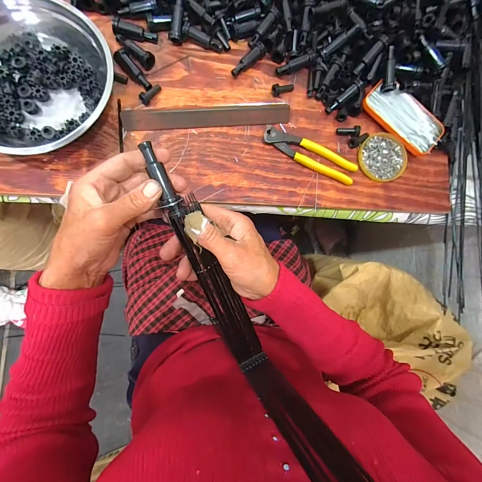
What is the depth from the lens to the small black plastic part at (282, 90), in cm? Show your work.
Edge pixels: (271, 89), (293, 89)
Physical size across the view: about 3.9 cm
Apparent size = 293 - 271 = 22 px
Focal length: about 260 px
Distance = focal length * physical size / apparent size = 260 * 3.9 / 22 = 46.1 cm
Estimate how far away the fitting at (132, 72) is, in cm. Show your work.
Edge pixels: (116, 51), (148, 90)
Physical size across the view: about 8.0 cm
Apparent size = sqrt((148 - 116)^2 + (90 - 51)^2) = 50 px
Distance = focal length * physical size / apparent size = 260 * 8.0 / 50 = 41.6 cm
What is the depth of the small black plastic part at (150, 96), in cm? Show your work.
Edge pixels: (158, 84), (142, 103)
Physical size across the view: about 4.0 cm
Apparent size = sqrt((158 - 142)^2 + (103 - 84)^2) = 25 px
Distance = focal length * physical size / apparent size = 260 * 4.0 / 25 = 41.6 cm
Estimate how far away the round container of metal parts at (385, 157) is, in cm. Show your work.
Edge pixels: (357, 157), (407, 157)
Physical size across the view: about 8.8 cm
Apparent size = 407 - 357 = 50 px
Distance = focal length * physical size / apparent size = 260 * 8.8 / 50 = 45.8 cm
